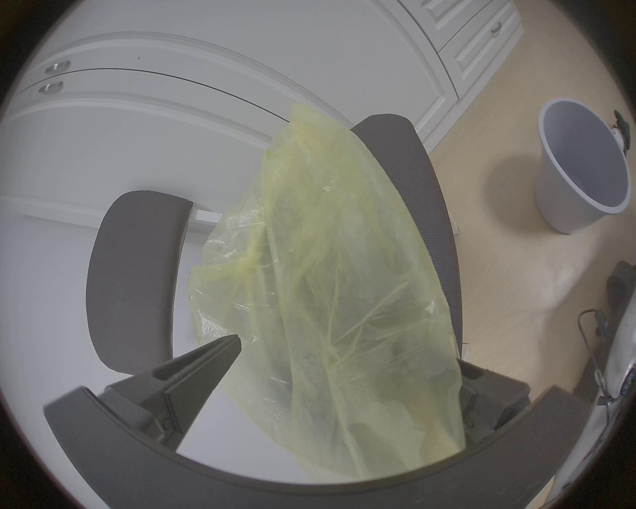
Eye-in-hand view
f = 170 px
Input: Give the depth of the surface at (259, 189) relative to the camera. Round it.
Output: It's 0.21 metres away.
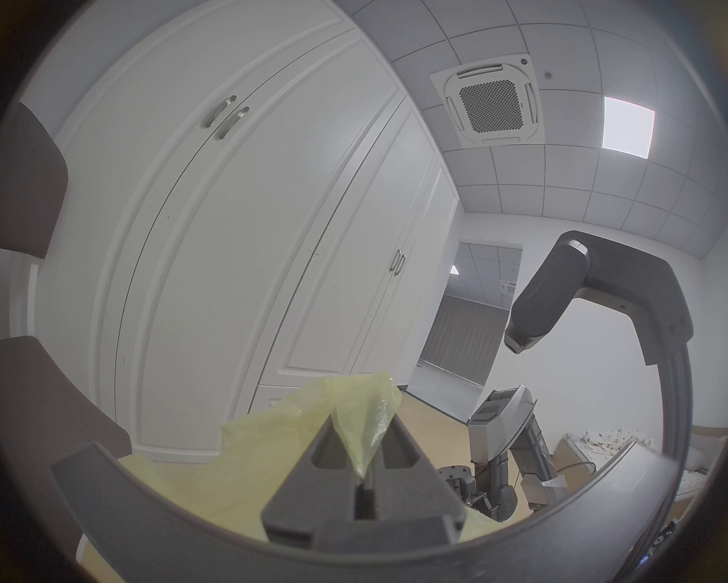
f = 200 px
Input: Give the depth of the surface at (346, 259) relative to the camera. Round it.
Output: It's 0.67 metres away.
